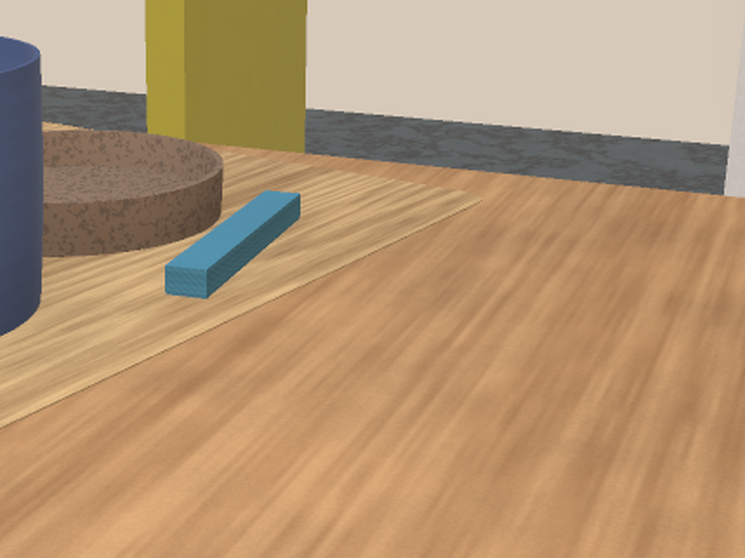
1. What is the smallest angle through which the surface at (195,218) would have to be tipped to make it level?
87°
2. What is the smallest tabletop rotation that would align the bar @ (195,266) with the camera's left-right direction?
76°
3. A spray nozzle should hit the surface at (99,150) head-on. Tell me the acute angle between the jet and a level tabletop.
3°
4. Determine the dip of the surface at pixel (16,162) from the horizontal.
88°
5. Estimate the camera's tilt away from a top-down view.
72°
